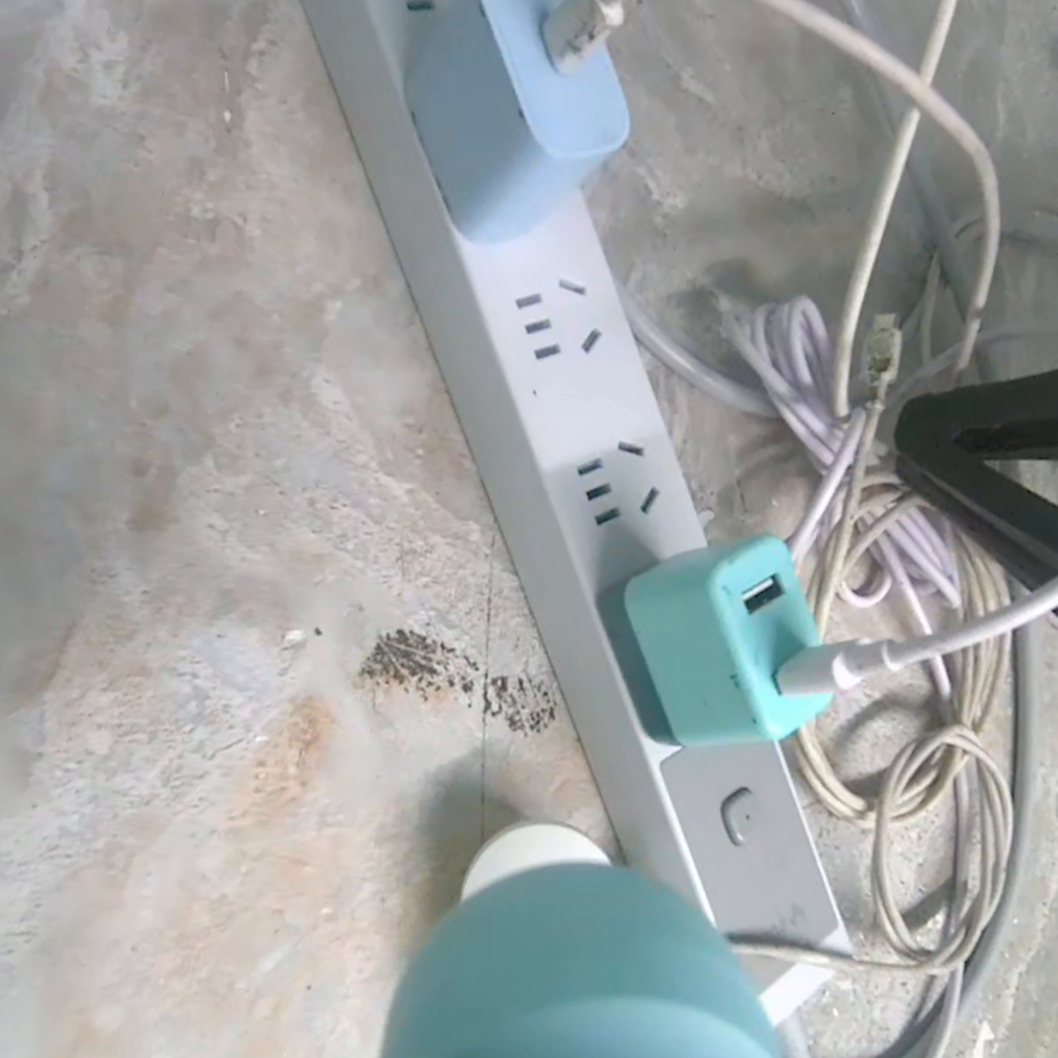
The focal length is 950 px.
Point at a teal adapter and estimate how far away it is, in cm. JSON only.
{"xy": [718, 604], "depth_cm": 20.7}
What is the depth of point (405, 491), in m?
0.250
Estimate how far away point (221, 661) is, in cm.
22.3
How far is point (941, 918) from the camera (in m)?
0.333
